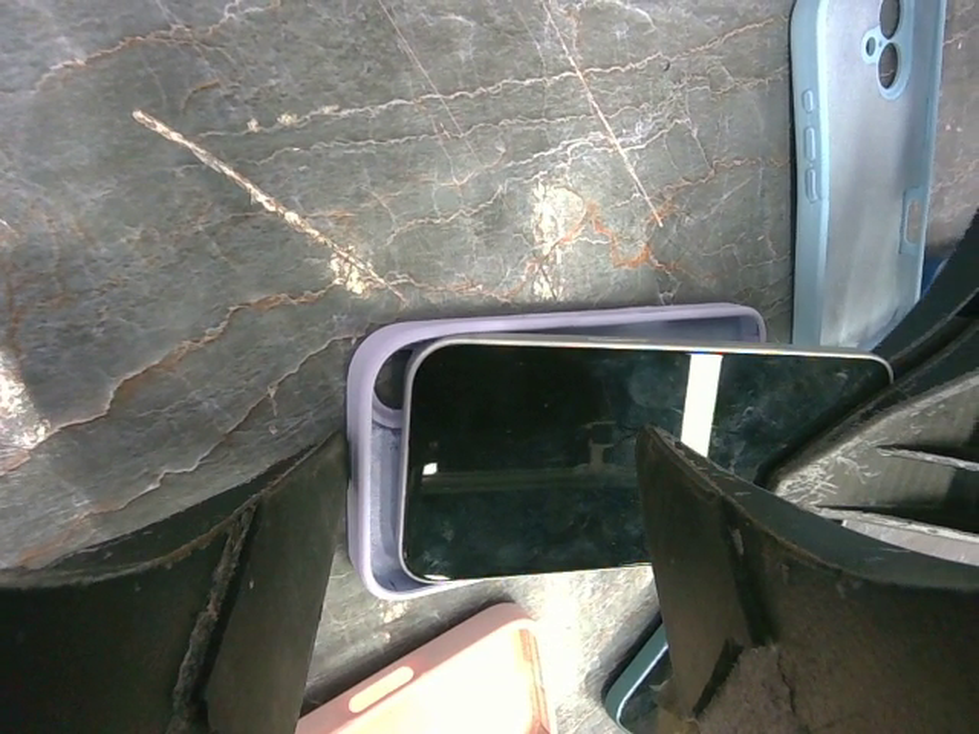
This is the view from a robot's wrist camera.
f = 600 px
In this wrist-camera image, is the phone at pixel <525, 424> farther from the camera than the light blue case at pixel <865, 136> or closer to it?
closer
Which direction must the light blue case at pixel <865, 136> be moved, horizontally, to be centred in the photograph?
left
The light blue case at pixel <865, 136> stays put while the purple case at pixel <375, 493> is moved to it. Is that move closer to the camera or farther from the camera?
farther
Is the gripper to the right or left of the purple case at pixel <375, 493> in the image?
right
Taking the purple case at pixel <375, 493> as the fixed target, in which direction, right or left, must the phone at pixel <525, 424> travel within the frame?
left
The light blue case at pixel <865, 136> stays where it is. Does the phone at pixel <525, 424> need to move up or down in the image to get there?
up
